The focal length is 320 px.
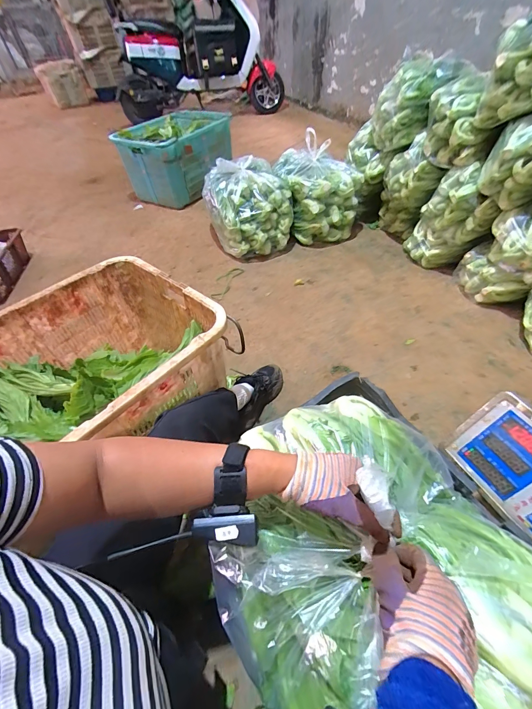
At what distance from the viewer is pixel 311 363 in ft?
3.524

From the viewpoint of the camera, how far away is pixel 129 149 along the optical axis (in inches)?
67.15

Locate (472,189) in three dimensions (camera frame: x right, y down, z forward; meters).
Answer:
(0.729, -0.582, 1.121)

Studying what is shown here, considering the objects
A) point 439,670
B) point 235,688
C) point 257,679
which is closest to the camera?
point 439,670

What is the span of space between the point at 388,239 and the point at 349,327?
70.1cm

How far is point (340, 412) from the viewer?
514 mm

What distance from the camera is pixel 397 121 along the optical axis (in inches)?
51.37

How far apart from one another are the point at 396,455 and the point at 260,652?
29.8cm

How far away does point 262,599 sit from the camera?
37.1 centimetres

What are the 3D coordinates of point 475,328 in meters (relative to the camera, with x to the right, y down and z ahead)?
(0.749, -0.093, 1.131)

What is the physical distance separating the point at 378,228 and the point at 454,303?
633mm

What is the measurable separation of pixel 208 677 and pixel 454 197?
1510 millimetres

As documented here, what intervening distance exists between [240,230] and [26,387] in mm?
1065

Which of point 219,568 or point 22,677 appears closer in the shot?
point 22,677

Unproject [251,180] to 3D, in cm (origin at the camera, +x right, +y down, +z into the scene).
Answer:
(-6.6, -77.2, 141.6)

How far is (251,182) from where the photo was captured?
1415 millimetres

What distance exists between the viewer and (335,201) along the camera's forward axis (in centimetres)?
147.8

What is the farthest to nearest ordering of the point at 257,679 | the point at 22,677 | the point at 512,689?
the point at 257,679, the point at 512,689, the point at 22,677

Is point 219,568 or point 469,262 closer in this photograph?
point 219,568

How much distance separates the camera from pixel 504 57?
2.944ft

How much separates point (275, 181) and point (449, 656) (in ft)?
5.205

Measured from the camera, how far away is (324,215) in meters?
1.477

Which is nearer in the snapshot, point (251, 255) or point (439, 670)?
point (439, 670)
